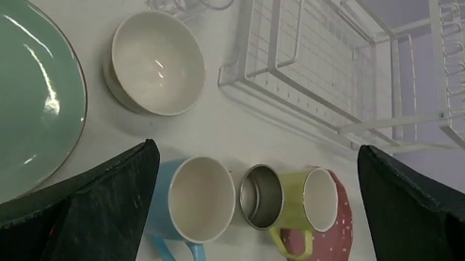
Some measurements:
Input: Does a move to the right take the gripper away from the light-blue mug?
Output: Yep.
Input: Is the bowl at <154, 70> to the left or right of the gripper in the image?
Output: Left.
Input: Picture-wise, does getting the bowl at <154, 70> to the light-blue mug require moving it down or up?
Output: Down.
